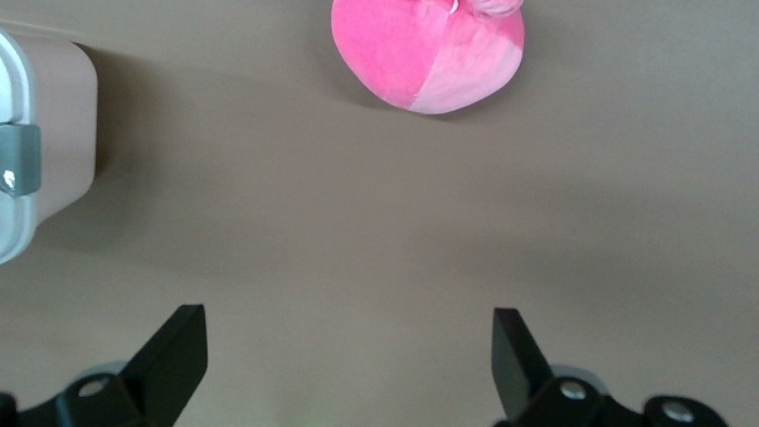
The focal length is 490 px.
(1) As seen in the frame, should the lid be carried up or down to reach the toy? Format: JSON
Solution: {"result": "up"}
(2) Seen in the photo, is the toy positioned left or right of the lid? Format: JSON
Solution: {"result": "right"}
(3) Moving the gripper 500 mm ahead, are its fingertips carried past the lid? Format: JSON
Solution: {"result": true}
